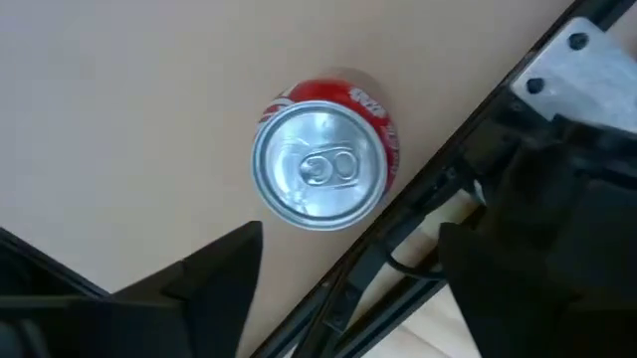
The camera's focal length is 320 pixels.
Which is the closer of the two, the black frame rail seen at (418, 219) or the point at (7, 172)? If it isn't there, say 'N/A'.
the black frame rail seen at (418, 219)
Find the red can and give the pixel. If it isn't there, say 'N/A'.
(323, 163)
